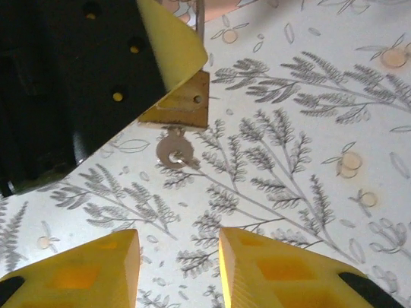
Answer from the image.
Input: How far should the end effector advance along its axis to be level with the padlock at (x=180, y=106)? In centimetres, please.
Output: 4.5 centimetres.
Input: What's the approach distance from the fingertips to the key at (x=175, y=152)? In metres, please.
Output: 0.041 metres.
